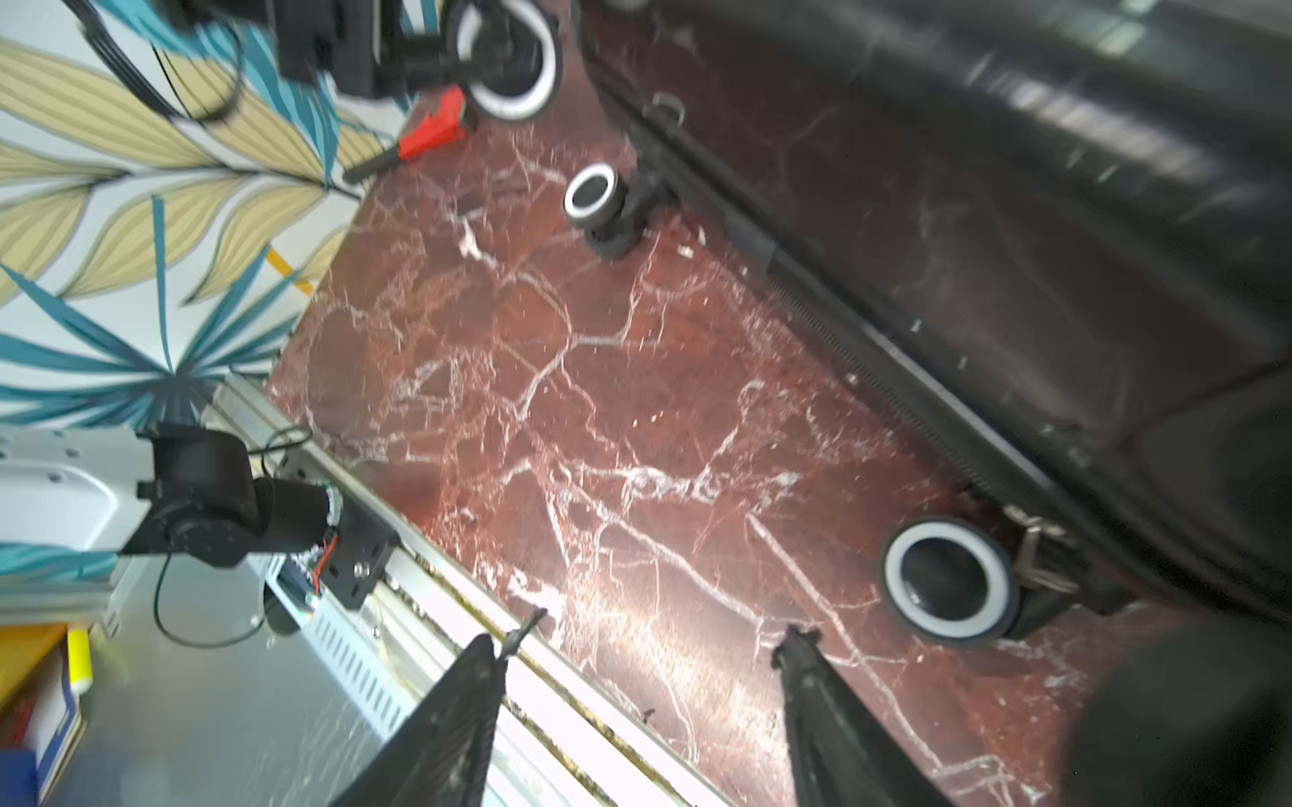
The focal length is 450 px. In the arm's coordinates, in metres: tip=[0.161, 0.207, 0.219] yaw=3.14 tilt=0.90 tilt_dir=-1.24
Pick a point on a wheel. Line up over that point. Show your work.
Wheel: pixel (949, 584)
Where the gripper would land: (768, 612)
Error right in the image ≈ 0.087 m
Error up in the image ≈ 0.015 m
Image right, in the arm's axes = (cos(yaw), sin(yaw)) = (cos(3.14), sin(3.14)) = (-1.000, 0.002)
Image up, in the arm's axes = (-sin(yaw), cos(yaw)) = (-0.002, -1.000)
Move = error right · image right + error up · image up = 0.087 · (-1.000, 0.002) + 0.015 · (-0.002, -1.000) = (-0.087, -0.015) m
New position = tip + move = (0.161, 0.207) + (-0.087, -0.015) = (0.074, 0.192) m
Length of the move = √((-0.087)² + (-0.015)²) = 0.088 m
Already lined up (within 0.02 m)? 0.088 ≥ 0.02, so no
